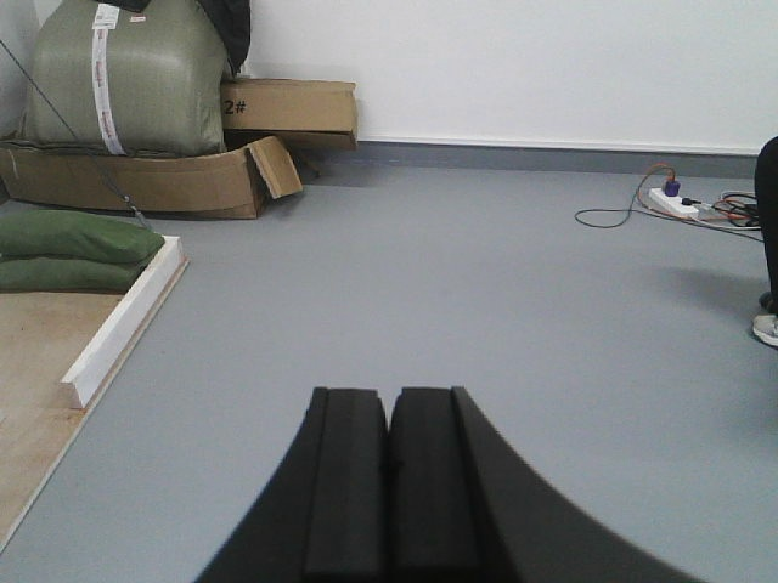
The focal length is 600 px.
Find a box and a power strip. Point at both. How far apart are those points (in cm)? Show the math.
Box: pixel (311, 114), depth ≈ 222.6 cm
Power strip: pixel (665, 203), depth ≈ 228.7 cm
Gap in the image plane ≈ 136.8 cm
Depth gap = 228.7 - 222.6 = 6.1 cm
Straight-line distance = √(gap in the image plane² + depth gap²) = √(136.8² + 6.1²) = 136.9 cm
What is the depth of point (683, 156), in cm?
251.8
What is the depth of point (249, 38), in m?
2.26
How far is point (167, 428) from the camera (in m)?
1.31
